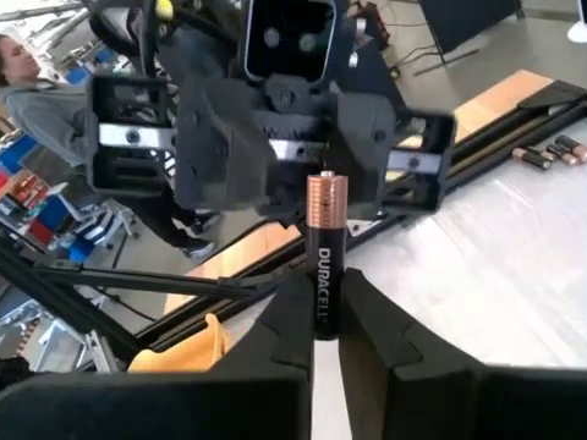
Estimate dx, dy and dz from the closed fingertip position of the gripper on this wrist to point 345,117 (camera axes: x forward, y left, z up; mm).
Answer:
(63, -14, 63)

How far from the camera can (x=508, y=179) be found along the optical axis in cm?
50.2

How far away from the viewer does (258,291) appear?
1.953 feet

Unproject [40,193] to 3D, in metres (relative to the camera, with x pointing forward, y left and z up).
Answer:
(3.663, 2.366, 0.247)

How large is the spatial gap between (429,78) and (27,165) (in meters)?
3.578

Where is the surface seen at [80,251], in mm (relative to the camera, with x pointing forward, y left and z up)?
(3633, 1974, -288)

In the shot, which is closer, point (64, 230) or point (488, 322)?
point (488, 322)

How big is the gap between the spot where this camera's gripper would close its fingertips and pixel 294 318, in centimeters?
3.7

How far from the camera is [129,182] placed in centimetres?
19.4

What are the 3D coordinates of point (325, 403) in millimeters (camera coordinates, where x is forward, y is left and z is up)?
(418, -34, -193)

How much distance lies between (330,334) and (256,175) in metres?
0.055

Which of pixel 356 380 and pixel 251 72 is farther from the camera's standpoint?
pixel 251 72

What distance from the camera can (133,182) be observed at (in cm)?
19.5

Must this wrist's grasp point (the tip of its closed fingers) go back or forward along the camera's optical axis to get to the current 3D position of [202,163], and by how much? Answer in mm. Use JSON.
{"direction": "forward", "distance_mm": 62}

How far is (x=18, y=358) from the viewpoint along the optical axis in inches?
27.31

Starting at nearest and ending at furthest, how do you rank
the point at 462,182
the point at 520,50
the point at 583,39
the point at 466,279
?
the point at 466,279 → the point at 462,182 → the point at 583,39 → the point at 520,50

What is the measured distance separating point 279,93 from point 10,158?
4.277m

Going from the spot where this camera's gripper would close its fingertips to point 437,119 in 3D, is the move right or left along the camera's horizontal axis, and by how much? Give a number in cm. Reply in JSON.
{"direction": "right", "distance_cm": 6.5}

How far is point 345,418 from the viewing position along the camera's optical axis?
0.394 meters

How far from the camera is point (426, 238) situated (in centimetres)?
50.8

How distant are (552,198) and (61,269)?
2.059 ft

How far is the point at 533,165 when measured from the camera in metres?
0.493

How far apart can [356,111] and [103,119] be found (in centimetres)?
11.5

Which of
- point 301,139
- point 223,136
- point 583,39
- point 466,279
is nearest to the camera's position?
point 223,136

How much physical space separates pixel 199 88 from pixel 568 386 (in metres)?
0.158

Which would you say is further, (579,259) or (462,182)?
(462,182)

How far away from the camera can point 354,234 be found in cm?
56.0
